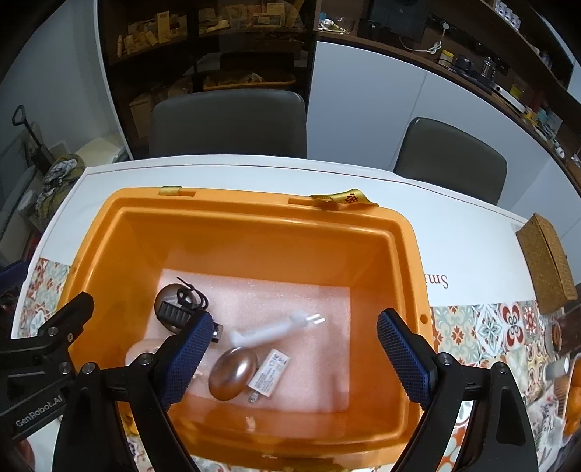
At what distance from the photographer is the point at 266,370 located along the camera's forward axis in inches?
7.37

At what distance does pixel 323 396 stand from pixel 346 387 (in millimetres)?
28

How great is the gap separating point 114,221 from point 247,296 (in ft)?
0.583

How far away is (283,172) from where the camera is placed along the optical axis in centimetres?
42.5

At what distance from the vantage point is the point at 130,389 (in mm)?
48

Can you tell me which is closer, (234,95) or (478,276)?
(478,276)

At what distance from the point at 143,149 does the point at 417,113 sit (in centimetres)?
123.4

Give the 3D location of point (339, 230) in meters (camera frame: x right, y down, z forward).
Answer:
(0.040, -0.005, 0.186)

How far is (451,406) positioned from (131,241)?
0.917 feet

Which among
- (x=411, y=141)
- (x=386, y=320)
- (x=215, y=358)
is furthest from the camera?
(x=411, y=141)

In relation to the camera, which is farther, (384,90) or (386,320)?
(384,90)

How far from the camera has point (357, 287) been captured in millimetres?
245

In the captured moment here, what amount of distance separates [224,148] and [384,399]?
52.5cm

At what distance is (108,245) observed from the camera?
0.167 m

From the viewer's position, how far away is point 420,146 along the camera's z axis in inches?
16.28

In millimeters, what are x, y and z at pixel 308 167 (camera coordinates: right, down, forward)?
(35, -138, 441)

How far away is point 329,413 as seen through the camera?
190 mm

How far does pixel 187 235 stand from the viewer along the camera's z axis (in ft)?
0.684

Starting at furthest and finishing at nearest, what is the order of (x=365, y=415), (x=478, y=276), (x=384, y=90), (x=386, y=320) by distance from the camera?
(x=384, y=90) > (x=478, y=276) > (x=365, y=415) > (x=386, y=320)

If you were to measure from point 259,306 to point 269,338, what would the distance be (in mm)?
41

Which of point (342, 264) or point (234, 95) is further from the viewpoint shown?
point (234, 95)

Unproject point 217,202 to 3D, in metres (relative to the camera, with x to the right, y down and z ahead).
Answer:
(-0.060, -0.028, 0.179)

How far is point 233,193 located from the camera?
0.182 metres
